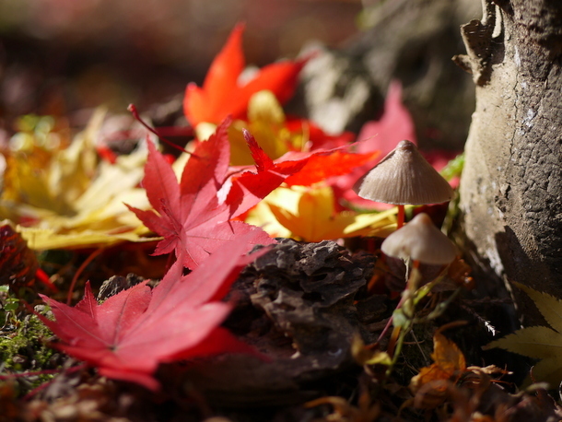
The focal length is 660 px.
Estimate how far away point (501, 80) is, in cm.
18.7
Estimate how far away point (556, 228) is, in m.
0.179
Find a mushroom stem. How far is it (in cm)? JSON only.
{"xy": [403, 299], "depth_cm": 16.0}
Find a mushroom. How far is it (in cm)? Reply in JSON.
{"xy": [416, 253], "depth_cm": 15.6}
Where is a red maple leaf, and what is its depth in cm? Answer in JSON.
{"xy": [155, 320], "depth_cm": 15.4}
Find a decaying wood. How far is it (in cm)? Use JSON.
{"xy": [292, 325], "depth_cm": 16.0}
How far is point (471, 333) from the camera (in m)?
0.200
